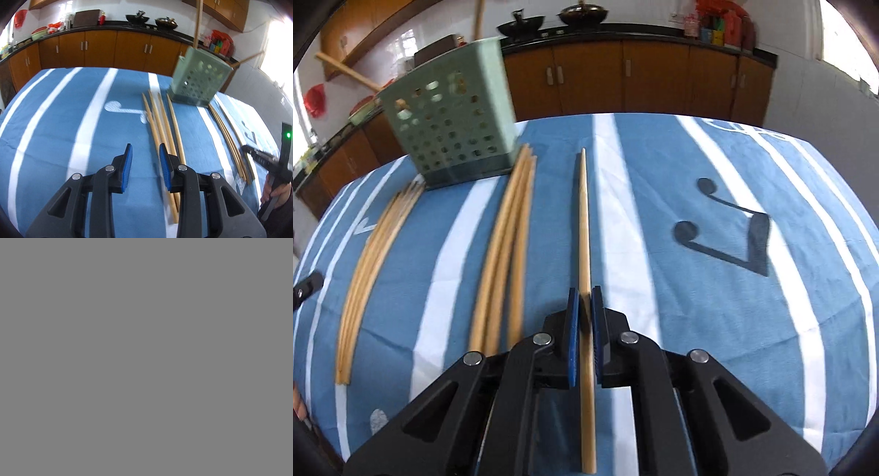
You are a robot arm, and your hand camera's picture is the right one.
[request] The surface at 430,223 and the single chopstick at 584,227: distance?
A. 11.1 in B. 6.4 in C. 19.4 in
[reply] B.
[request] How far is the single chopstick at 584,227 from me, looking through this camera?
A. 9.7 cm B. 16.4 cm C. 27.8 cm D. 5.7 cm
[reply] B.
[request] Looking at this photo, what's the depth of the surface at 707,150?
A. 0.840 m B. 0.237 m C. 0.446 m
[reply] B.
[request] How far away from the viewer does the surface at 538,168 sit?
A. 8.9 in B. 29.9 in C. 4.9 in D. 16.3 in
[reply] A.
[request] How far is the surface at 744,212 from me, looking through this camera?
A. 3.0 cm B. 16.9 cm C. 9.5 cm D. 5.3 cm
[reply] B.
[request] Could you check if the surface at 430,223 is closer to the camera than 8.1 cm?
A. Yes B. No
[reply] B.
